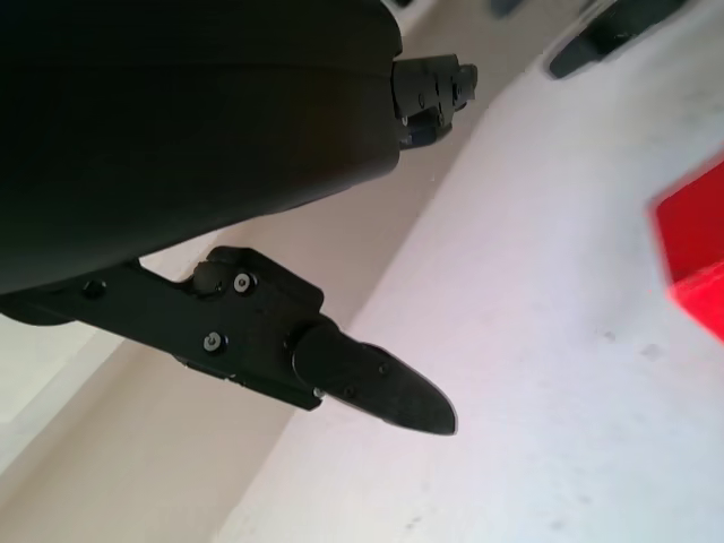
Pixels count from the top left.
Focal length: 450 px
The depth at the spot at (587, 353) is 19.1 cm.
Of the spot at (591, 347) and the spot at (588, 248), the one farther from the camera is the spot at (588, 248).
In this image, the depth of the spot at (561, 341) is roughly 20.8 cm.
Between the spot at (576, 257) and the spot at (652, 326), the lens is nearest to the spot at (652, 326).
